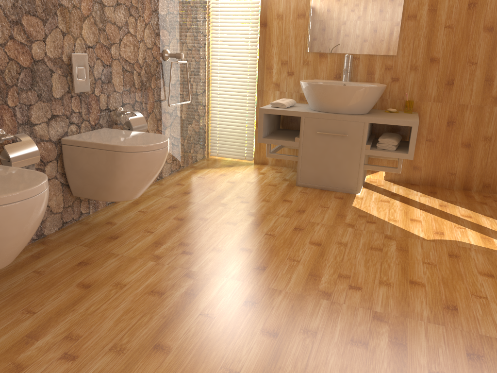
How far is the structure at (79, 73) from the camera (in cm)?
231.7
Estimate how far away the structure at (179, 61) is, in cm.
313.8
